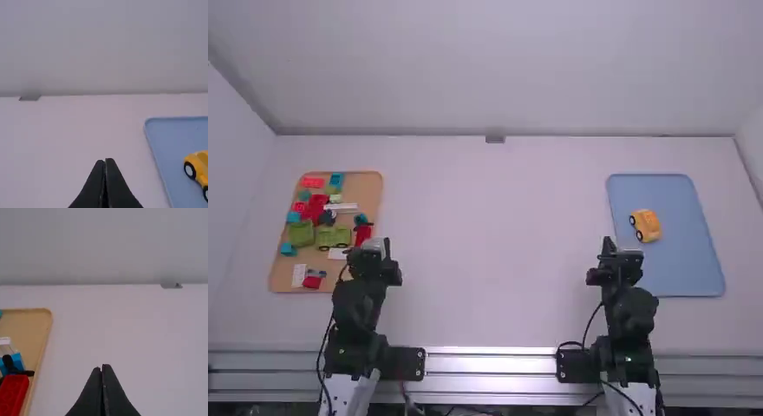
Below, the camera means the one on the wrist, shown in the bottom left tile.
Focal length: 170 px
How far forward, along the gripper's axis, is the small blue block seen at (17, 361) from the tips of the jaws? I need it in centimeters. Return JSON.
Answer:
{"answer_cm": 13.2}
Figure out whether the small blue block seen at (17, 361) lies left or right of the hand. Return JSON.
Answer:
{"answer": "left"}
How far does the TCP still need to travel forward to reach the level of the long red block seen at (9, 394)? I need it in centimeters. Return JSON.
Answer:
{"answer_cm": 8.8}
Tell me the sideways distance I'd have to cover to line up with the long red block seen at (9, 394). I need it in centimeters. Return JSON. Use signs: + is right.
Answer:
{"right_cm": -12.8}
